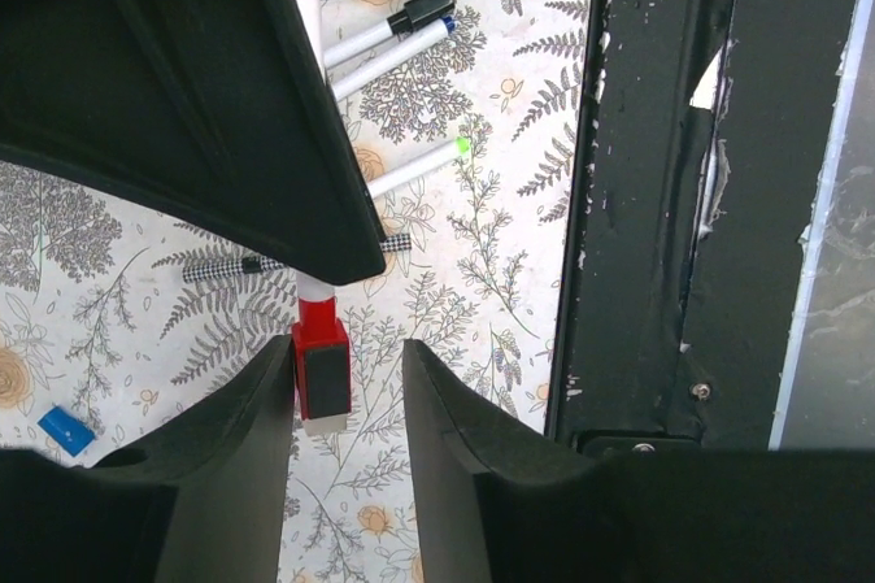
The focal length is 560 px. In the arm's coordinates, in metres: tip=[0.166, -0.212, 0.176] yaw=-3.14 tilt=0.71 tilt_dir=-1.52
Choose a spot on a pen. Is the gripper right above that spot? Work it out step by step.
Pen: pixel (435, 31)
Spot straight below the gripper: (351, 347)
Error right in the picture ~ 0.033 m
Error up in the picture ~ 0.119 m
Picture right, in the arm's axes = (cos(yaw), sin(yaw)) = (cos(-3.14), sin(-3.14)) = (-1.000, -0.002)
Picture up, in the arm's axes = (-sin(yaw), cos(yaw)) = (0.002, -1.000)
Move = error right * picture right + error up * picture up = 0.033 * (-1.000, -0.002) + 0.119 * (0.002, -1.000) = (-0.033, -0.119) m
Goal = tip + move = (0.166, -0.212) + (-0.033, -0.119) = (0.133, -0.331) m
Length of the move = sqrt((-0.033)**2 + (-0.119)**2) = 0.123 m
Lined up (within 0.02 m)? 0.123 >= 0.02, so no
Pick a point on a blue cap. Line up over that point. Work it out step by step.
Blue cap: pixel (64, 427)
Spot straight below the gripper: (351, 347)
Error right in the picture ~ -0.181 m
Error up in the picture ~ -0.103 m
Picture right, in the arm's axes = (cos(yaw), sin(yaw)) = (cos(-3.14), sin(-3.14)) = (-1.000, -0.002)
Picture up, in the arm's axes = (-sin(yaw), cos(yaw)) = (0.002, -1.000)
Move = error right * picture right + error up * picture up = -0.181 * (-1.000, -0.002) + (-0.103) * (0.002, -1.000) = (0.181, 0.103) m
Goal = tip + move = (0.166, -0.212) + (0.181, 0.103) = (0.347, -0.109) m
Length of the move = sqrt(0.181**2 + 0.103**2) = 0.208 m
Lined up already (within 0.02 m)? 0.208 >= 0.02, so no
